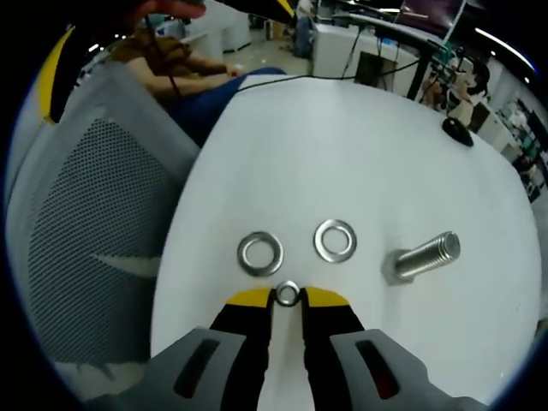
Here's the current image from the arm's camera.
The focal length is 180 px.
Hey, which is nearer the camera, the upright bolt near [425, 255] or the white table near [343, 128]?
The upright bolt
From this vantage point, how far off is the spot at pixel [199, 157], in centimetres?
Approx. 18.9 centimeters
By what amount is the spot at pixel [176, 143] deeper than the spot at pixel [219, 239], in centimetres?
Approx. 2.9 centimeters
Along the viewing direction, how far away is the spot at pixel [276, 225], in centimetres?
Approx. 14.8 centimeters
How much distance separates the camera from the spot at pixel [272, 101], in centimetres?
Approx. 24.3 centimeters
Estimate how far the white table near [343, 128] lies from the spot at pixel [199, 157] in the physical scene. (Unit: centimetres)
Approx. 18.3 centimeters
What's the distance between the upright bolt near [425, 255] and the spot at pixel [276, 225], in centimetres?
Approx. 11.4 centimeters
